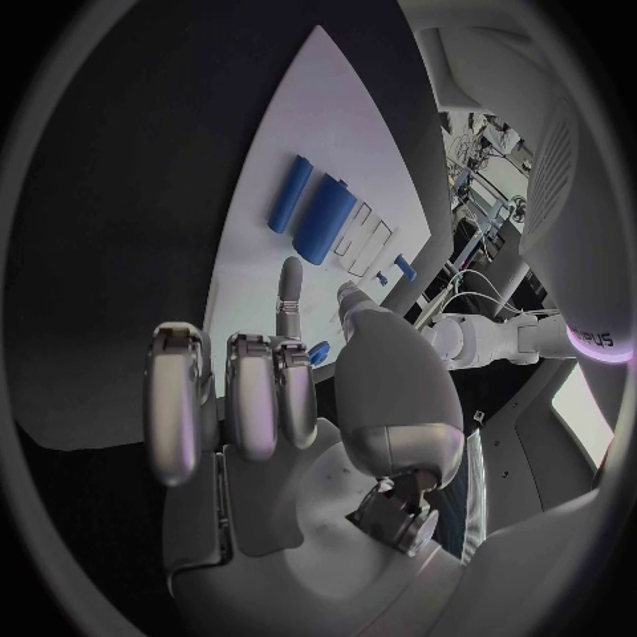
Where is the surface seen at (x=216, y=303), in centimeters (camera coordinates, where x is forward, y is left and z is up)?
(14.8, 8.8, 1.1)

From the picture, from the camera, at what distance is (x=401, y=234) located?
26.0 cm

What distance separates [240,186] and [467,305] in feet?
8.233

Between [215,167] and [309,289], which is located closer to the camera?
[215,167]

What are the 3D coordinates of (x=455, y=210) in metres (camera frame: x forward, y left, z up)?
(1.100, -1.170, 0.714)

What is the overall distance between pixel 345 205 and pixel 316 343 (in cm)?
25.0

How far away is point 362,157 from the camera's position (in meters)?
0.141

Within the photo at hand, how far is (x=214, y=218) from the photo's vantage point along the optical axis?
11.4 cm

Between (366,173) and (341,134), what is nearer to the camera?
(341,134)

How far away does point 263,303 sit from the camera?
18.7 centimetres

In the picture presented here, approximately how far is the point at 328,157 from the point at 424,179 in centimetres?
18.5

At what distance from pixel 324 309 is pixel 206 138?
0.238 meters

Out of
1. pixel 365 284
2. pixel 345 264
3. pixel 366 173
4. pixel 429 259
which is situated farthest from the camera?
pixel 429 259

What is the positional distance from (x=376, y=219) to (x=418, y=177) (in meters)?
0.106

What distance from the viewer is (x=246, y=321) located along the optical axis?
0.184 metres

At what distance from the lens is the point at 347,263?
0.693ft

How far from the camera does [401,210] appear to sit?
22.4 cm

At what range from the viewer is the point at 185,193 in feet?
0.294

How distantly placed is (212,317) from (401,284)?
42.5cm

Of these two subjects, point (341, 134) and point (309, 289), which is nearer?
point (341, 134)

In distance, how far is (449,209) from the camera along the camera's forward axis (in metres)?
0.319

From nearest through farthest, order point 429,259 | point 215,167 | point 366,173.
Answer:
1. point 215,167
2. point 366,173
3. point 429,259

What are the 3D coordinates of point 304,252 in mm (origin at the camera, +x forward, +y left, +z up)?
(149, 8, 45)
